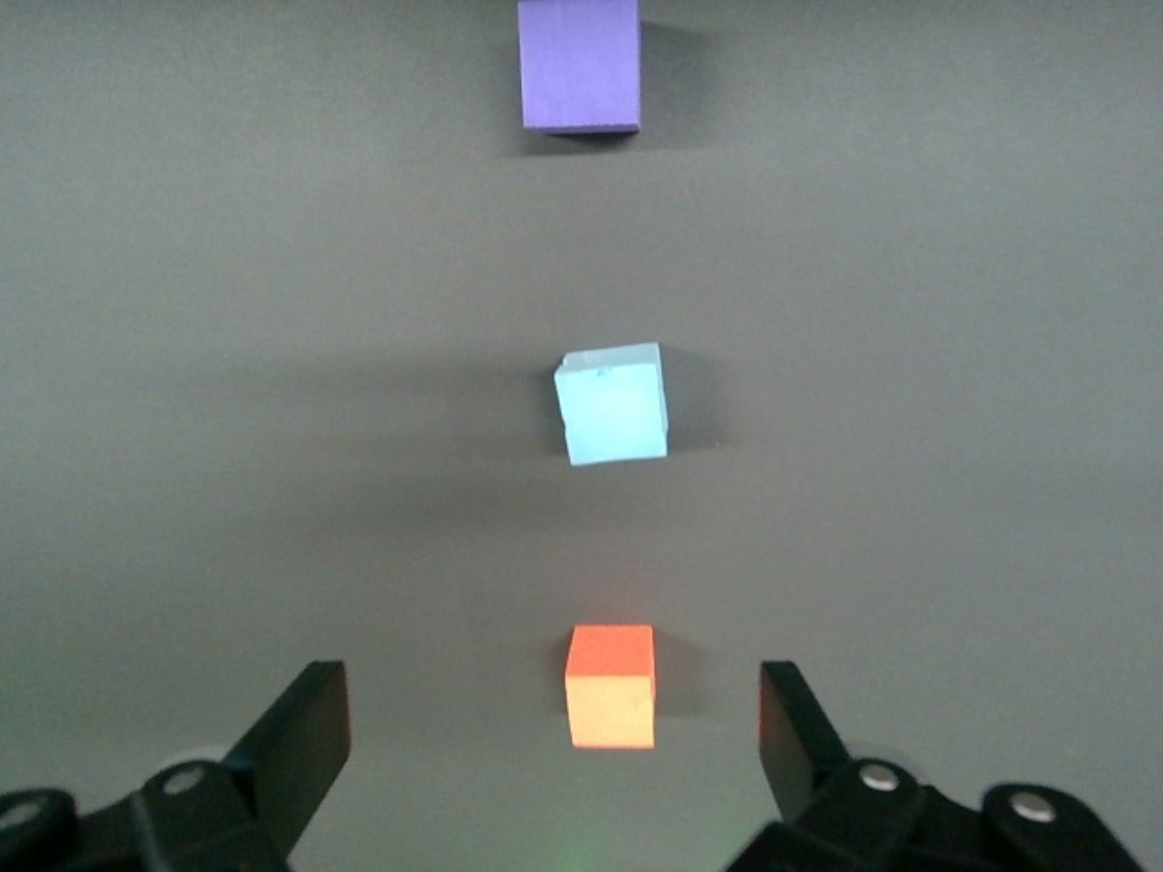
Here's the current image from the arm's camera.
width (the blue block @ x=611, y=398) = 6.2 cm
the orange block @ x=611, y=658 width across = 6.3 cm
shallower of the purple block @ x=578, y=44 and the orange block @ x=611, y=658 = The purple block
the blue block @ x=611, y=398 distance to camera = 42.3 cm
